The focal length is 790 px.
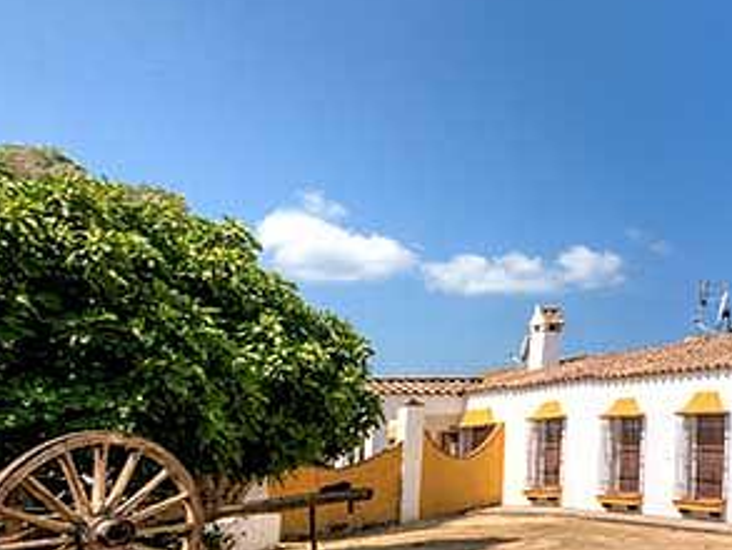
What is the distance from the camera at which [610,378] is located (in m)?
16.0

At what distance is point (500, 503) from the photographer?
1814 cm

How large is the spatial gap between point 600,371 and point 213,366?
35.3ft

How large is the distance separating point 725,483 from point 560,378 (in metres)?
5.25

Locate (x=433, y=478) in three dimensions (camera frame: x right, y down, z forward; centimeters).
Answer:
(145, 424, 1637)

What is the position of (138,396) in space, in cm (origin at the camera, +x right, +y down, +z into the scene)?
(-185, 108, 751)

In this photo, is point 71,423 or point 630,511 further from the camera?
point 630,511

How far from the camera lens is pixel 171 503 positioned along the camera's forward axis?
7.26m

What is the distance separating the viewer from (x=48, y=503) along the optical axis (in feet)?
22.0

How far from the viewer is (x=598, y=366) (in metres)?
17.4

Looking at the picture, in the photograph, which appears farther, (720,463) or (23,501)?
(720,463)

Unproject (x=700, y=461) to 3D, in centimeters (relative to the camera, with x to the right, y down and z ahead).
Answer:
(618, 346, 1358)

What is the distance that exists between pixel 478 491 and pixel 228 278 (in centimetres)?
1063

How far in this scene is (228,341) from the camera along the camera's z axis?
8.29 m

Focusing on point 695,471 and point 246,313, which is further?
point 695,471

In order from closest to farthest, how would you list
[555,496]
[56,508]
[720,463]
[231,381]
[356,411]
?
[56,508] < [231,381] < [356,411] < [720,463] < [555,496]

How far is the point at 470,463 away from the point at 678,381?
5.34 m

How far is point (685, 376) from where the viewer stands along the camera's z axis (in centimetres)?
1415

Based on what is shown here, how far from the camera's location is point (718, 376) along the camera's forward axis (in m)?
13.4

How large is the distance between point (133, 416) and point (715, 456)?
1026 centimetres

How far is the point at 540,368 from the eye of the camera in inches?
815

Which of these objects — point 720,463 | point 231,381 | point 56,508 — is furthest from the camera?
point 720,463

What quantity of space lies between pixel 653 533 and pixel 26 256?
9.59 metres
